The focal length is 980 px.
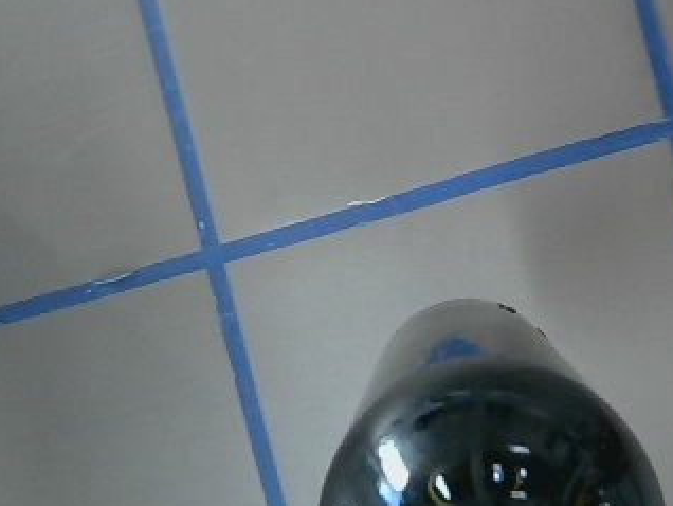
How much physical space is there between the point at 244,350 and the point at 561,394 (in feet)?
1.090

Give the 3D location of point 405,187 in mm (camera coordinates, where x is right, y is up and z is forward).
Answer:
(34, 33, 488)

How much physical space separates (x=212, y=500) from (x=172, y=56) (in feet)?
0.758

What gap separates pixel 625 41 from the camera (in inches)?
17.98

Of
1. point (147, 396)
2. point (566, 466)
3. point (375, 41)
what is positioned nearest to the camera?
point (566, 466)

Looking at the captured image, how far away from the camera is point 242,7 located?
0.503 metres

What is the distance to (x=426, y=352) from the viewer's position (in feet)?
0.796

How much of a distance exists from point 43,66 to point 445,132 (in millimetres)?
217

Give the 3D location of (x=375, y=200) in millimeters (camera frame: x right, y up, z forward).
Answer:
(20, 27, 492)

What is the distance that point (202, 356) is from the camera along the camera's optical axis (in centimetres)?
51.9

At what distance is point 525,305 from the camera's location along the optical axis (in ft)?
1.562

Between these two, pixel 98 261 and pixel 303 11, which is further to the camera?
pixel 98 261

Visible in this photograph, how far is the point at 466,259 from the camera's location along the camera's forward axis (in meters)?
0.482

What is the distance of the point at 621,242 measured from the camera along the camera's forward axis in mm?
463

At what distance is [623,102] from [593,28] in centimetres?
3.9

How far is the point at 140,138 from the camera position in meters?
0.521

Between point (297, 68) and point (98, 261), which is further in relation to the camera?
point (98, 261)

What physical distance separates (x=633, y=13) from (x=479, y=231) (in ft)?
0.424

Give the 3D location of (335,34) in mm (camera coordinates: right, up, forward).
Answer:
(0, 110, 492)

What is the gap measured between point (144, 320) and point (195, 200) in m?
0.069

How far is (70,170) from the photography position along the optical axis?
20.91 inches

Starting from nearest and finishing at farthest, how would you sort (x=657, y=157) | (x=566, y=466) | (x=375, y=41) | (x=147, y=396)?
(x=566, y=466), (x=657, y=157), (x=375, y=41), (x=147, y=396)
